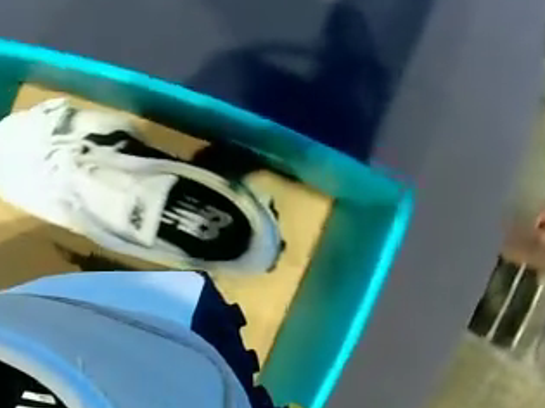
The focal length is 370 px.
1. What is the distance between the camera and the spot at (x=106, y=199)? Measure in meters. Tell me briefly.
I'd estimate 0.244 meters.
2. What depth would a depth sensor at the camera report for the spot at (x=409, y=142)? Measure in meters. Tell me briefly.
It's roughly 0.382 meters from the lens.
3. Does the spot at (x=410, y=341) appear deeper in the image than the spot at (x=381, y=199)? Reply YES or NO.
YES
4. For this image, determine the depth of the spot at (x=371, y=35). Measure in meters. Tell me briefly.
That's 0.370 meters.
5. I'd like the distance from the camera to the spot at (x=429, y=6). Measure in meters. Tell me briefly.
Estimated at 0.380 meters.
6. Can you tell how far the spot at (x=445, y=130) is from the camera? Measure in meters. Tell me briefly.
Close to 0.389 meters.
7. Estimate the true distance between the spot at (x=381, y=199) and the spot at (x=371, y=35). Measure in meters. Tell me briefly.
Somewhere around 0.220 meters.
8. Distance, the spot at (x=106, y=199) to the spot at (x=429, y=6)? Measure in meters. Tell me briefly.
My estimate is 0.422 meters.
